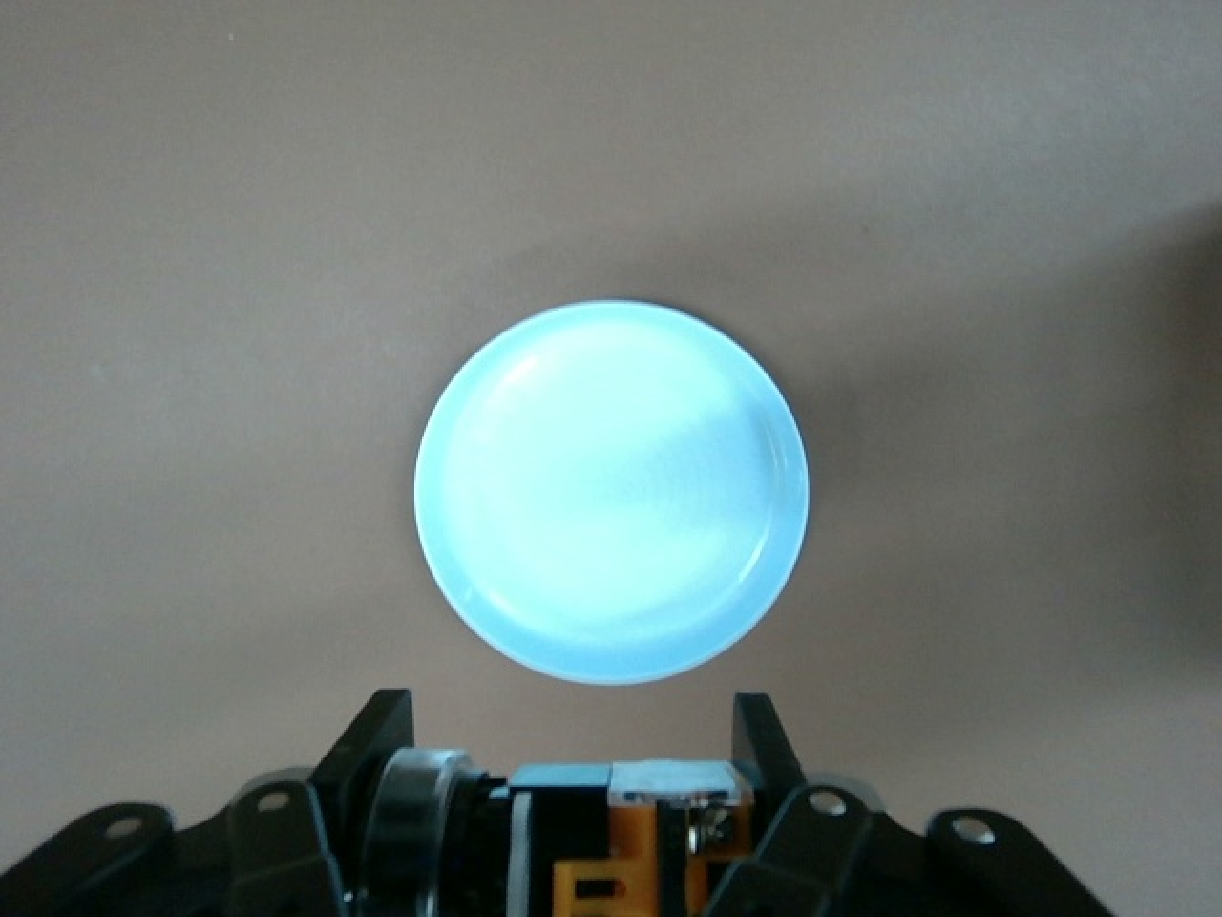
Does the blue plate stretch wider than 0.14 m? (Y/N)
Y
